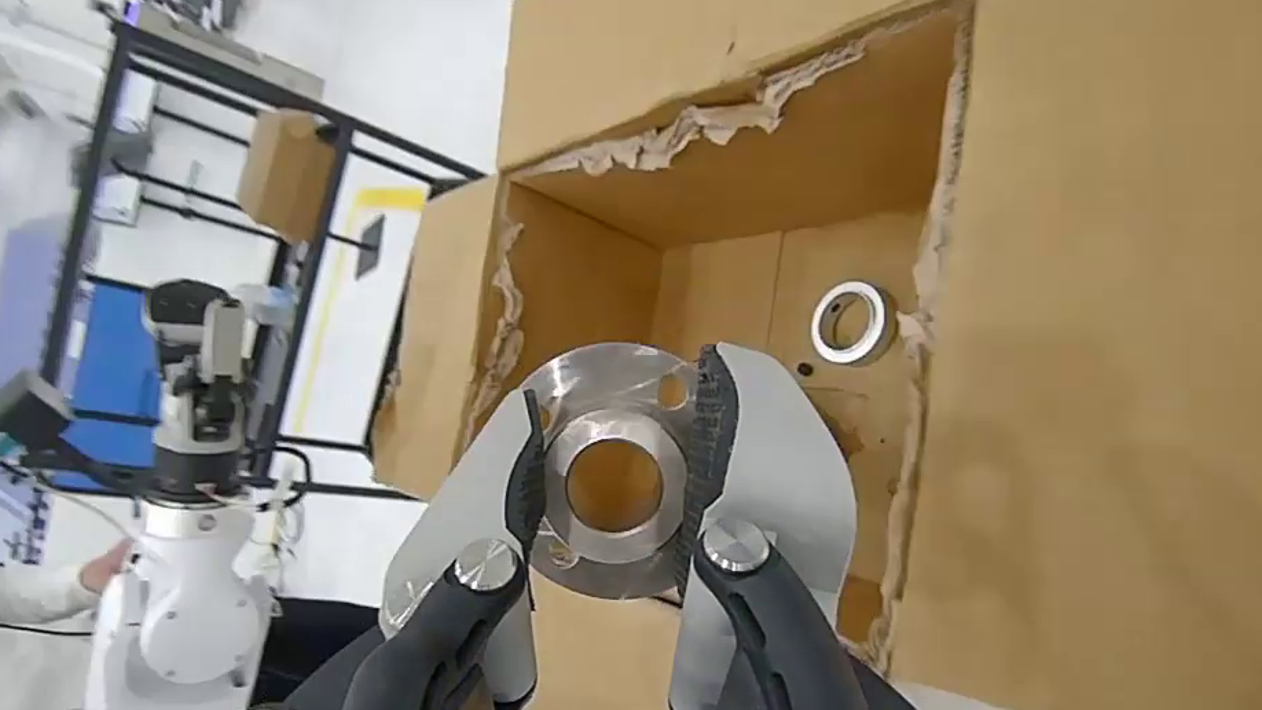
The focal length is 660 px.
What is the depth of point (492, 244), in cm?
44.1
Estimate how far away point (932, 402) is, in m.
0.208
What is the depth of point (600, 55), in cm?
36.1
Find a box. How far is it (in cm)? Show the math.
Pixel: (286, 175)
Edges: (276, 231), (297, 112)
Apparent span = √((297 − 276)² + (231 − 112)²) = 121 px
Real span ≈ 22.6 cm
Depth = focal length × real span ÷ apparent span = 660 × 22.6 ÷ 121 = 123.3 cm
